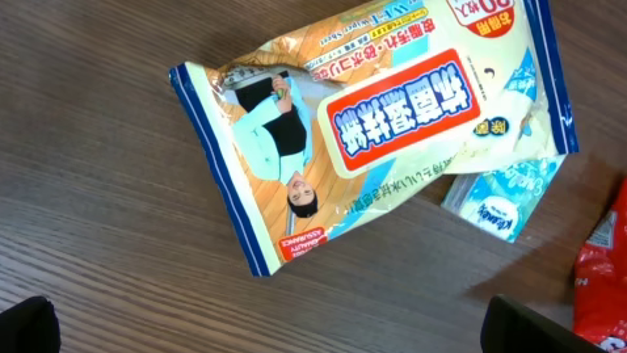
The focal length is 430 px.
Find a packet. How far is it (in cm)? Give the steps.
Location: (405, 93)
Edges: (214, 174), (554, 42)
Apparent size = sqrt((554 - 214)^2 + (174 - 42)^2) = 365 px
True size ≈ 21.6 cm
Distance from the camera = focal length * true size / apparent size = 430 * 21.6 / 365 = 25.4 cm
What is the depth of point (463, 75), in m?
0.24
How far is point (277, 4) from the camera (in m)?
0.26
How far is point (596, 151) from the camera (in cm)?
31.5
